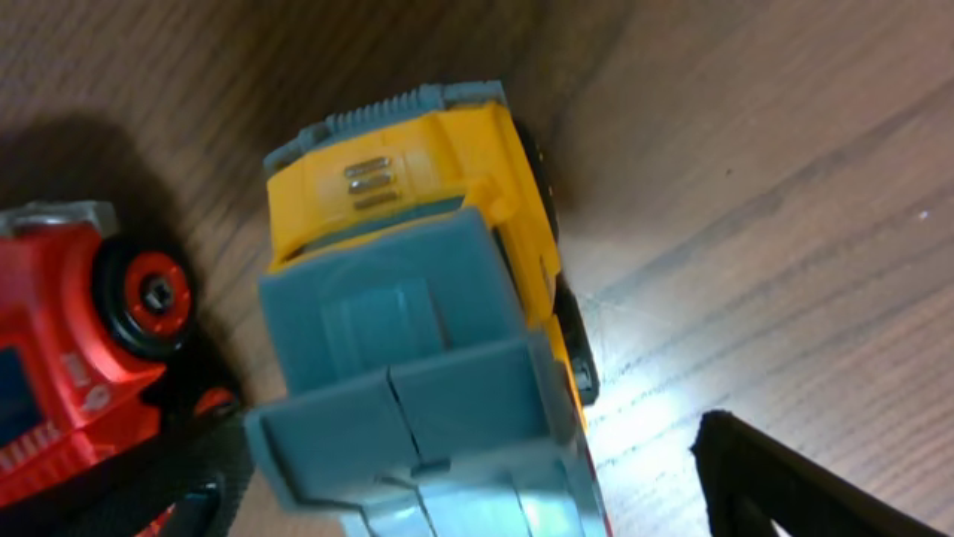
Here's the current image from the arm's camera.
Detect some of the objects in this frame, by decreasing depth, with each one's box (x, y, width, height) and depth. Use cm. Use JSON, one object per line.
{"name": "red toy truck", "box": [0, 201, 231, 306], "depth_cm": 10.8}
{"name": "yellow toy truck", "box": [246, 82, 364, 454], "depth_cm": 7.2}

